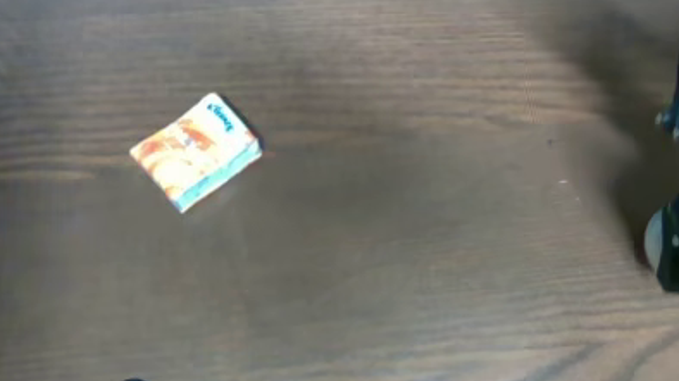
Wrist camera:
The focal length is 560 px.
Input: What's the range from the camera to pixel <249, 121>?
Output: 0.451 m
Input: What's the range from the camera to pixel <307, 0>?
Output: 0.493 m
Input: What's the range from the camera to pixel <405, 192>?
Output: 0.428 m
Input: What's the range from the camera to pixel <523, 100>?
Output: 0.456 m
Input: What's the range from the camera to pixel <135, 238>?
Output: 0.417 m
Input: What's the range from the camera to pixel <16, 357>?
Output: 0.388 m
